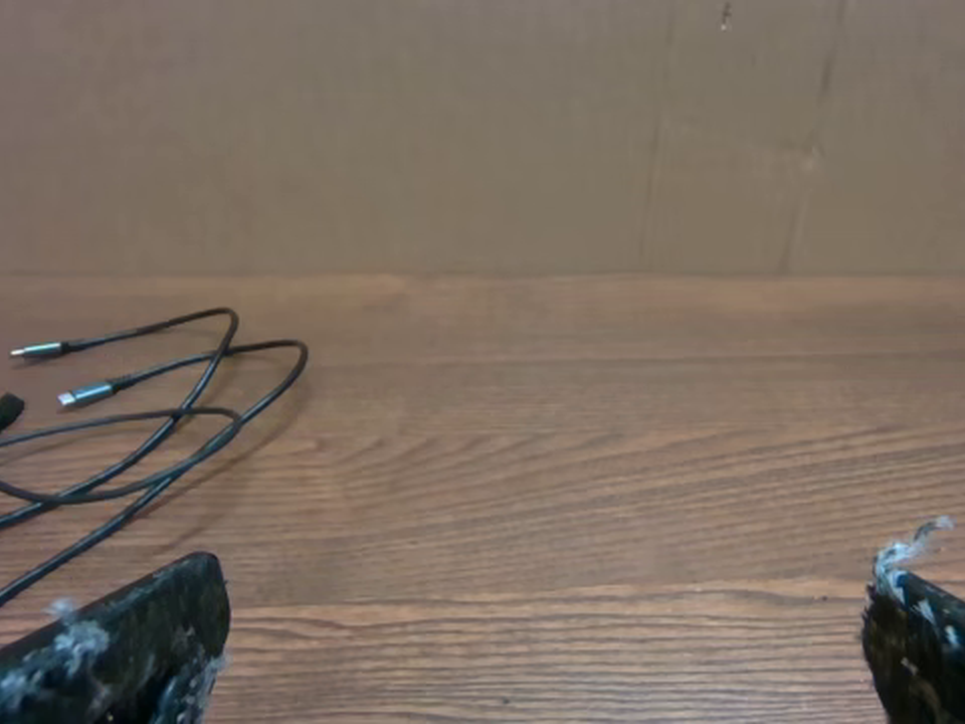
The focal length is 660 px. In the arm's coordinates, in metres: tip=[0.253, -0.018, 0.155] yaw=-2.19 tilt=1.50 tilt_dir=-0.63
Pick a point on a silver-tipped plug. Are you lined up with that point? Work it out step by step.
Silver-tipped plug: at (93, 393)
Spot straight below the gripper: below the image
Offset right in the image: about -0.291 m
Offset up in the image: about 0.288 m
Image right, in the arm's axes = (cos(yaw), sin(yaw)) = (cos(-2.19), sin(-2.19)) = (-0.580, -0.814)
Image up, in the arm's axes = (-sin(yaw), cos(yaw)) = (0.814, -0.580)
Move = offset right * image right + offset up * image up = -0.291 * (-0.580, -0.814) + 0.288 * (0.814, -0.580) = (0.403, 0.070) m
Goal = tip + move = (0.253, -0.018) + (0.403, 0.070) = (0.656, 0.052) m
Length of the move = sqrt(0.403^2 + 0.070^2) = 0.409 m
Lined up (within 0.02 m)? 0.409 >= 0.02, so no
